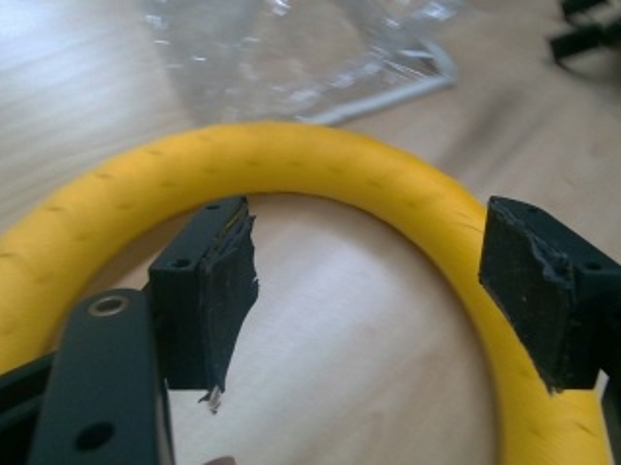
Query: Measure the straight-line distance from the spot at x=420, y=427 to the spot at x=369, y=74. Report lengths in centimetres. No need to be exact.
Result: Close to 26cm.
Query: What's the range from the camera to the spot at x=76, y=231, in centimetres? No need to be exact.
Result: Estimated at 21cm.
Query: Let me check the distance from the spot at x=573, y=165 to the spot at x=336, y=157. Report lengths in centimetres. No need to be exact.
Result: Somewhere around 19cm.
